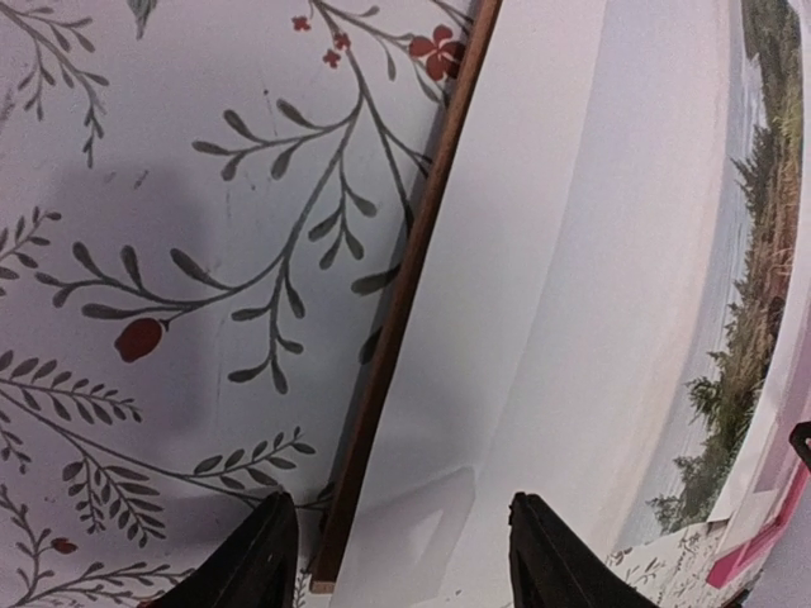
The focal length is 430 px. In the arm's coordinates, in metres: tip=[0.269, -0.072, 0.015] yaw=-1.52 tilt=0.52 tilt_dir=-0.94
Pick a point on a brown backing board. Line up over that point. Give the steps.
Brown backing board: at (361, 437)
Going straight down, the gripper lands at: (387, 497)
Gap right in the image ≈ -0.005 m
Gap up in the image ≈ 0.018 m
Image right, in the arm's axes = (cos(yaw), sin(yaw)) = (cos(-1.52), sin(-1.52)) = (0.051, -0.999)
Image up, in the arm's axes = (-sin(yaw), cos(yaw)) = (0.999, 0.051)
Move = gap right · image right + gap up · image up = -0.005 · (0.051, -0.999) + 0.018 · (0.999, 0.051) = (0.018, 0.006) m
Target = tip + move = (0.269, -0.072) + (0.018, 0.006) = (0.287, -0.066) m
Distance to move = √(0.018² + 0.006²) = 0.019 m
Already lined up (within 0.02 m)? 0.019 < 0.02, so yes
